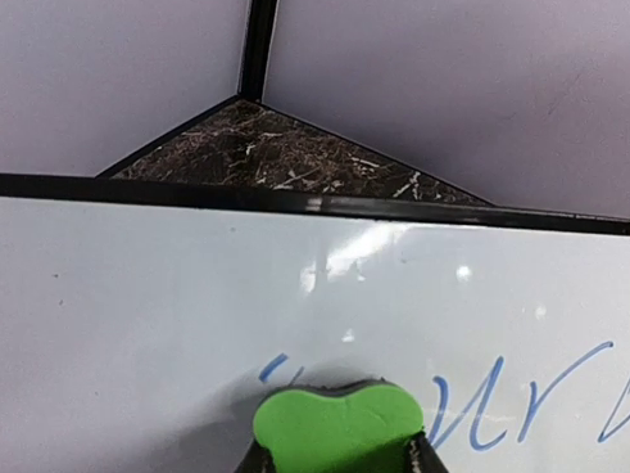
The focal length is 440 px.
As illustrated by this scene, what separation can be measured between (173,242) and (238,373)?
34 mm

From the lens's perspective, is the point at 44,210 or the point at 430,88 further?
the point at 430,88

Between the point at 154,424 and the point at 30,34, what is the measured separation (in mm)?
389

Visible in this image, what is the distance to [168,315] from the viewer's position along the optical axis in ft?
0.317

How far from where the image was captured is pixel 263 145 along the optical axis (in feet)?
1.863

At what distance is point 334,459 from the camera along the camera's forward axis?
85mm

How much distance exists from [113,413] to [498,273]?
10.5 cm

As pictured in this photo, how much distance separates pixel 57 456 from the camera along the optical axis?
0.091m

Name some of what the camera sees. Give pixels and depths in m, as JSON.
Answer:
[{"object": "eraser", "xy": [339, 423], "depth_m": 0.087}]

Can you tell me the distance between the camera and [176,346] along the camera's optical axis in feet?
0.319

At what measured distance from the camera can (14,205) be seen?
88 mm

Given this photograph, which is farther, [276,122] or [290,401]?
[276,122]

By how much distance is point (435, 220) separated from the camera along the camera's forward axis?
106 mm

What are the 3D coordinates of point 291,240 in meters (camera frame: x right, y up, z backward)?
(-0.005, -0.001, -0.101)

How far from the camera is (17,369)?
8.9cm

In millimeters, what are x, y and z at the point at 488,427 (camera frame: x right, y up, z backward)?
(50, -56, -113)

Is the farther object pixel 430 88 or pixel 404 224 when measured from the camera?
pixel 430 88

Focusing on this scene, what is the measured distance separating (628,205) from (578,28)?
26.6 centimetres
